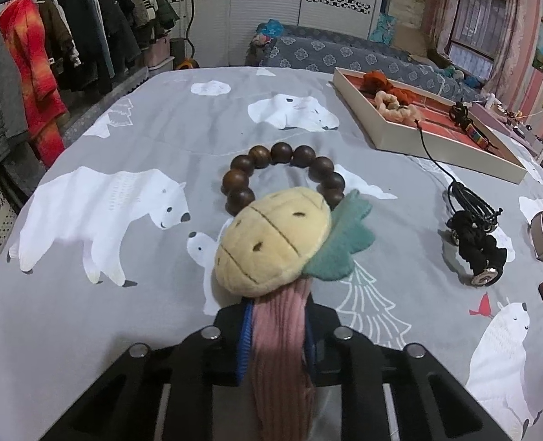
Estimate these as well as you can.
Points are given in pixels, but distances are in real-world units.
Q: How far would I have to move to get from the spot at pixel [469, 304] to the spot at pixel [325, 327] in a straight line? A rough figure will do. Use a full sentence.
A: The segment joining the spot at pixel [469, 304] and the spot at pixel [325, 327] has a length of 5in.
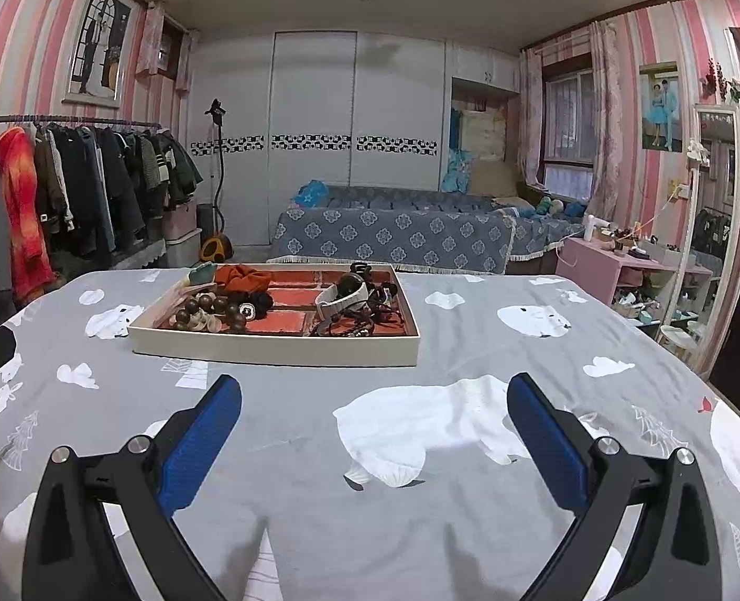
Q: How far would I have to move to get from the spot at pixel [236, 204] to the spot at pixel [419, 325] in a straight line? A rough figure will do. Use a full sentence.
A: The segment joining the spot at pixel [236, 204] and the spot at pixel [419, 325] has a length of 140in.
